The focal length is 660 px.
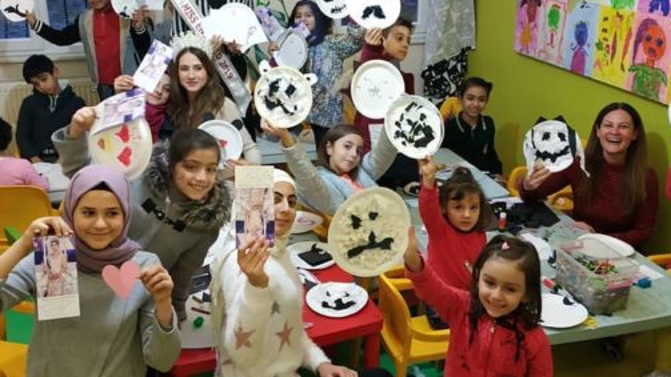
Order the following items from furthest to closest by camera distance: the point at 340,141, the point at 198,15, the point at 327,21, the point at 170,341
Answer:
the point at 327,21 > the point at 198,15 > the point at 340,141 > the point at 170,341

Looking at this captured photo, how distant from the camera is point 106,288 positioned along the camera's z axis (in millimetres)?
1967

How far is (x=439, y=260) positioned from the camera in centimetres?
259

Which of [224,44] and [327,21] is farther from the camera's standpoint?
[327,21]

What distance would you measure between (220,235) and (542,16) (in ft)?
9.05

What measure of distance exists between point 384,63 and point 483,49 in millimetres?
2189

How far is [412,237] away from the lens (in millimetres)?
2076

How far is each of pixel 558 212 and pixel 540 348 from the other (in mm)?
1571

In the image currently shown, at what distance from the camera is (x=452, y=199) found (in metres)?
2.53

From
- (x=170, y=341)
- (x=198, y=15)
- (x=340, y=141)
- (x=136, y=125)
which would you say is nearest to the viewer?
(x=170, y=341)

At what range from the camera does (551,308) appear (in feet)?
8.29

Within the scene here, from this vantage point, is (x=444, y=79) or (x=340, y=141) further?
(x=444, y=79)

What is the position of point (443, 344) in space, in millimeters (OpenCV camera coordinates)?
(419, 605, 2588)

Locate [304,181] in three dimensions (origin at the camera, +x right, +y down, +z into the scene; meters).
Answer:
(-0.14, -0.03, 2.89)

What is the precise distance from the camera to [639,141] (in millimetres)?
3287

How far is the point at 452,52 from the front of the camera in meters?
5.26

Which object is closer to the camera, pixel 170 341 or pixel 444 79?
pixel 170 341

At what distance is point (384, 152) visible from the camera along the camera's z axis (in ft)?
10.3

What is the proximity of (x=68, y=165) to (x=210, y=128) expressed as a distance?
83 cm

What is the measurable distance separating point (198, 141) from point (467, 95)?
233 cm

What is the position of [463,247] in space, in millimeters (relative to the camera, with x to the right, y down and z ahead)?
(492, 225, 2556)

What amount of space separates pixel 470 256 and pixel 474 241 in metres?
0.06

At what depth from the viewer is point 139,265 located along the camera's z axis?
1986 millimetres
